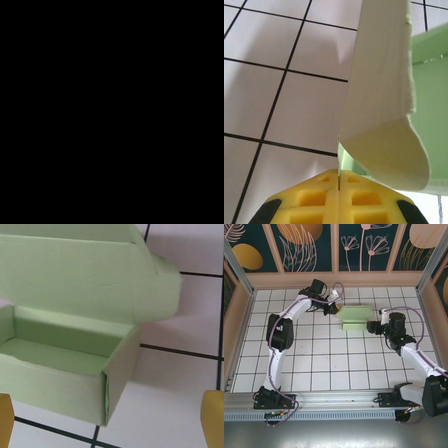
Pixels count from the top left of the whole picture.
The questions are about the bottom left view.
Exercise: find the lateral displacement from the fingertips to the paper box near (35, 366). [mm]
left 46 millimetres
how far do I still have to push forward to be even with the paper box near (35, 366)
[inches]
~2.7 inches
